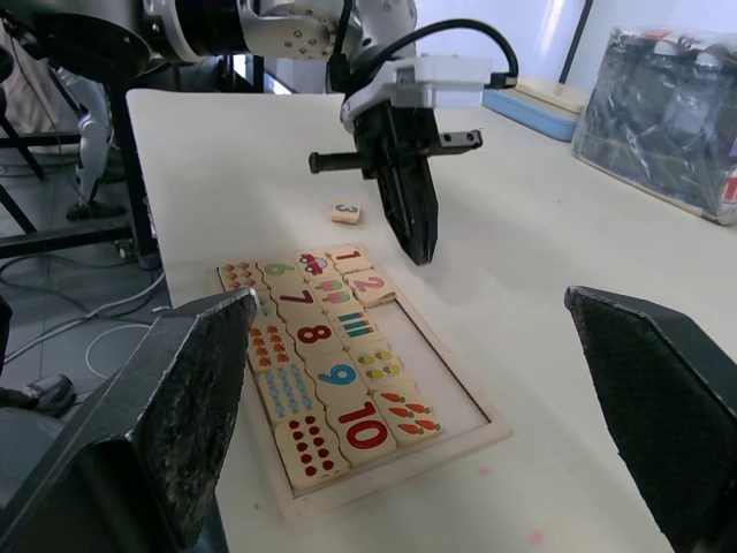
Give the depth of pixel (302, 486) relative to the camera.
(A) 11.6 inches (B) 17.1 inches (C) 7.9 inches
(C) 7.9 inches
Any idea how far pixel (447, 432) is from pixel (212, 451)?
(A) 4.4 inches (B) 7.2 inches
(B) 7.2 inches
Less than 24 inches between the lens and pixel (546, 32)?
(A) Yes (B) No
(B) No
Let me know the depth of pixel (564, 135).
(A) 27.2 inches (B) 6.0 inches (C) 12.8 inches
(A) 27.2 inches
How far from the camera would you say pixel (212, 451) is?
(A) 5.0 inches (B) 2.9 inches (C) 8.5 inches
(B) 2.9 inches
